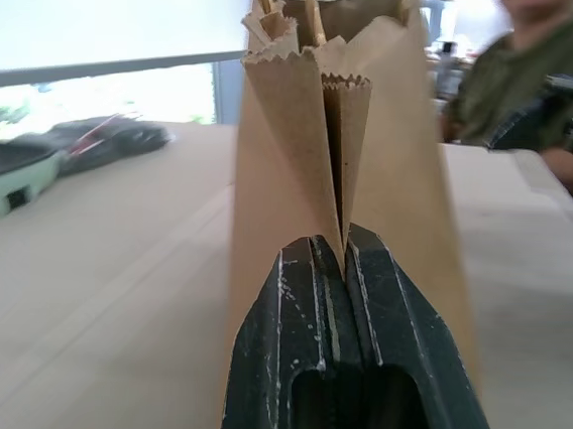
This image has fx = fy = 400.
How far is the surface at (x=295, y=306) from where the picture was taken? 63 millimeters
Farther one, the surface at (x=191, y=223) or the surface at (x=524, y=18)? The surface at (x=524, y=18)
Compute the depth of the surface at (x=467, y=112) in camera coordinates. 936 millimeters
